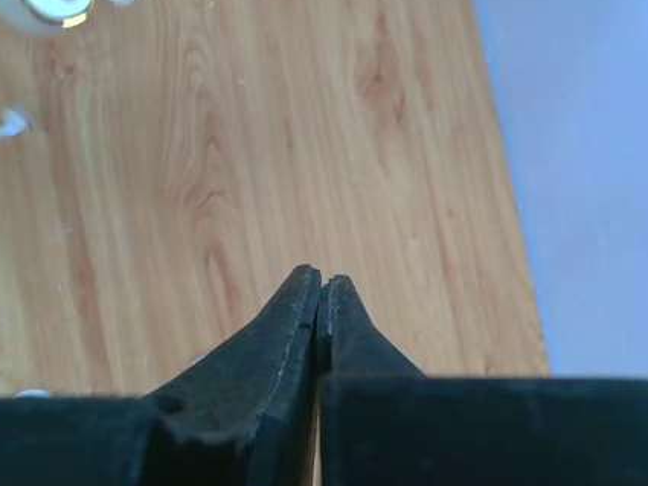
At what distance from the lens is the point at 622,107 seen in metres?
0.57

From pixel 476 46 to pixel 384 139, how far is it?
0.18 meters

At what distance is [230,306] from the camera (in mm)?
486

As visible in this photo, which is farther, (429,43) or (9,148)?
(429,43)

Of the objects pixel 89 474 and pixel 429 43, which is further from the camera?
pixel 429 43

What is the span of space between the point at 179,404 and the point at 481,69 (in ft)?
2.14

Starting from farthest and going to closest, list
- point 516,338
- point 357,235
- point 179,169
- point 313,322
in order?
1. point 516,338
2. point 357,235
3. point 179,169
4. point 313,322

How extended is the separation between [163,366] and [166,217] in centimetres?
10.3

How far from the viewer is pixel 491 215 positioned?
0.65 metres

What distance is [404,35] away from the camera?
2.025 feet

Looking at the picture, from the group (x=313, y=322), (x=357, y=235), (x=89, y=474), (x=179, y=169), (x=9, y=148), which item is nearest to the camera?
(x=89, y=474)

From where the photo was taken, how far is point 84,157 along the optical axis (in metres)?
0.44

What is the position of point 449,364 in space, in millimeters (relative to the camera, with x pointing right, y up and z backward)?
(114, -110, -596)

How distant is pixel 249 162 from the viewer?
1.668 feet

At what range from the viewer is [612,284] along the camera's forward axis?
1.991 feet

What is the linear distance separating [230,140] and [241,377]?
429 mm

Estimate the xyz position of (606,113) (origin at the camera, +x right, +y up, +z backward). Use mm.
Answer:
(259, 119, -583)

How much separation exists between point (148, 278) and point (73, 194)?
0.244ft

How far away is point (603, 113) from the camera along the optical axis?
23.03 inches

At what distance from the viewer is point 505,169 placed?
673 millimetres

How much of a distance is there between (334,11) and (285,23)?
0.06m

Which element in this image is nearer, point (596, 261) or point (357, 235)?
point (357, 235)

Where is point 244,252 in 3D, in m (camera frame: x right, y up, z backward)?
(-0.059, -0.006, -0.497)
